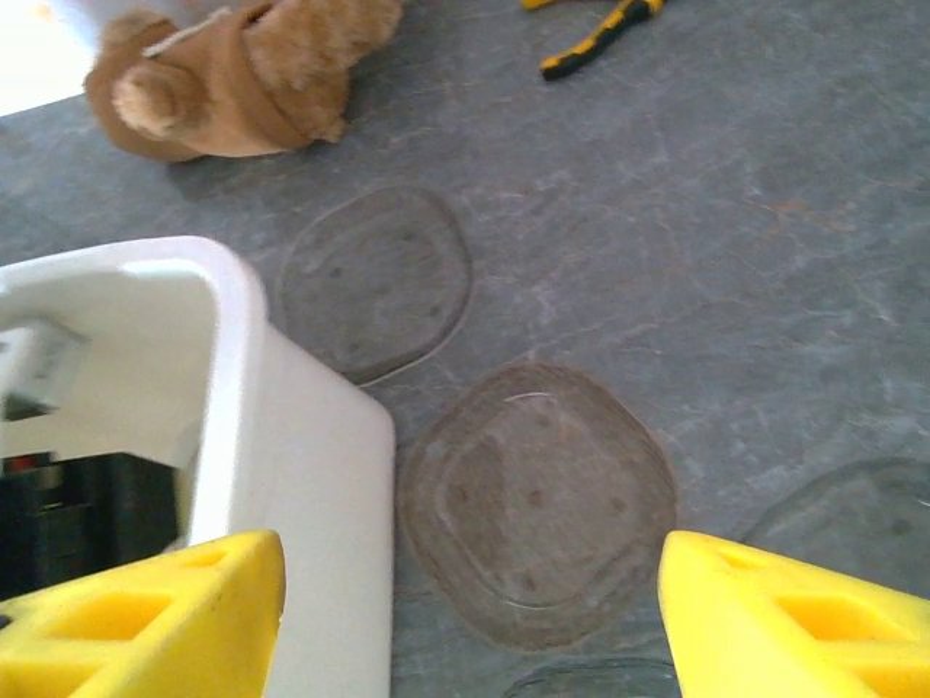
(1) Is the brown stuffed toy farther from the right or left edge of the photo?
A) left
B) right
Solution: B
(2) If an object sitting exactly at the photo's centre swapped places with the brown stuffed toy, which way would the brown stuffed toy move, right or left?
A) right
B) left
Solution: A
